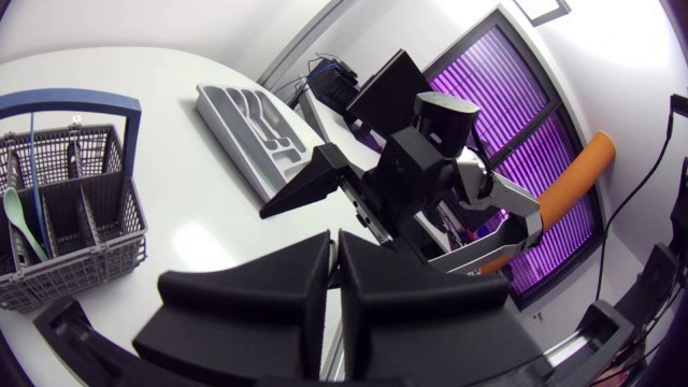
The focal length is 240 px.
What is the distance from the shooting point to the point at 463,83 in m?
2.055

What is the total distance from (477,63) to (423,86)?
4.090ft

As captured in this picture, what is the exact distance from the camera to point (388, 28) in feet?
6.174

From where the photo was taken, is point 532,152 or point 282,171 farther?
point 532,152

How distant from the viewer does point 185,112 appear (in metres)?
0.485

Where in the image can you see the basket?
(75, 216)

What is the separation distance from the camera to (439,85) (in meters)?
2.140

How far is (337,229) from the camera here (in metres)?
0.649

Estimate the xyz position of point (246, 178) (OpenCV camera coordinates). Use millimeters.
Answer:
(-189, 8, 506)

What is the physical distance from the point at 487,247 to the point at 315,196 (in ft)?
0.986

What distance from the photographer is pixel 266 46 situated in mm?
1080

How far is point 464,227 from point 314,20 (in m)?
2.008

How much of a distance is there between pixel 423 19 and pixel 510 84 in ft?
3.651

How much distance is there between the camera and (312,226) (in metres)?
0.577

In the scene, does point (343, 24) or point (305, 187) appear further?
point (343, 24)

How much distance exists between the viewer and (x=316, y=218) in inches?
24.17

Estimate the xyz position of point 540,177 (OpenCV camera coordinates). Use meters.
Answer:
(2.290, 0.029, 1.991)

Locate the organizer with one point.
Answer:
(253, 124)

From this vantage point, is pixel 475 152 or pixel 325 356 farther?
pixel 325 356
